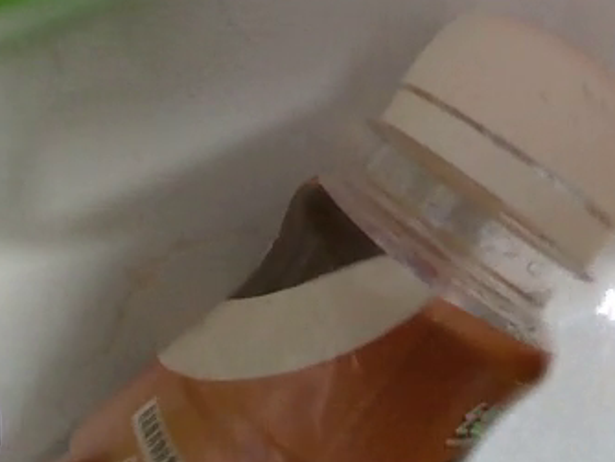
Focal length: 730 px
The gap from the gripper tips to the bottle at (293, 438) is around 2.6 cm.
